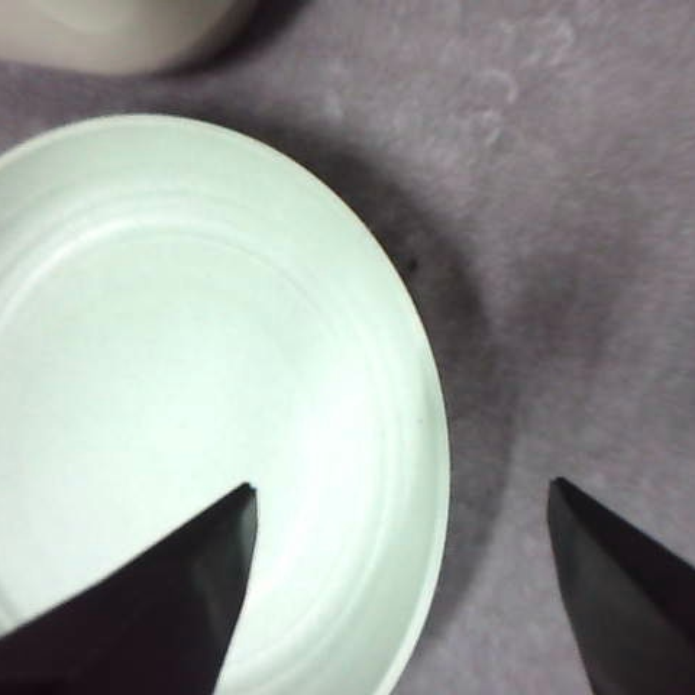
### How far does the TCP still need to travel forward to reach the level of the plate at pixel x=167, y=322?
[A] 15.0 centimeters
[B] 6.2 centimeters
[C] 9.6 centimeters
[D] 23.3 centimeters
[C]

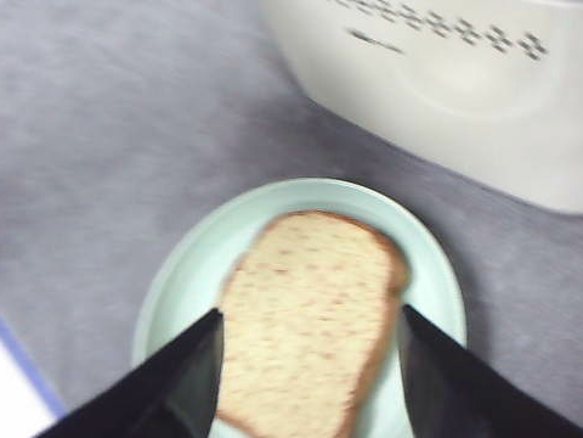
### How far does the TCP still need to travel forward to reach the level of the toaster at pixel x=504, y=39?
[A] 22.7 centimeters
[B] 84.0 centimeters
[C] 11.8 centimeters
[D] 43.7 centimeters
[C]

